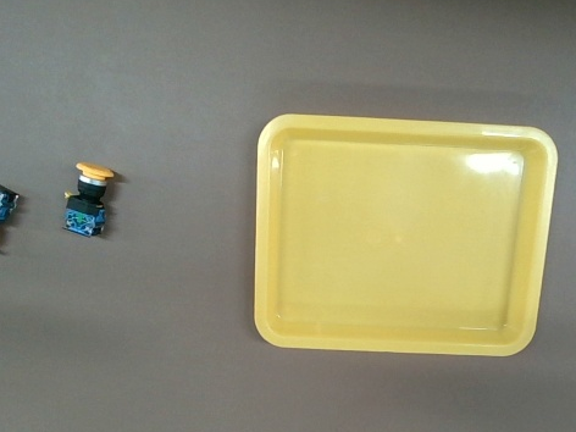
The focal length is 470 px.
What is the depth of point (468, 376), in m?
0.594
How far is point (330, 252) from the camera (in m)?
0.567
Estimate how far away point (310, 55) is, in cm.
52.6
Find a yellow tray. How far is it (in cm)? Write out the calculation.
Location: (402, 230)
Opposite edges: (256, 229), (545, 242)
Apparent span = √((545 - 256)² + (242 - 229)²) = 289 px
True span ≈ 33.1 cm
Distance = focal length · true span / apparent span = 470 · 33.1 / 289 = 53.8 cm
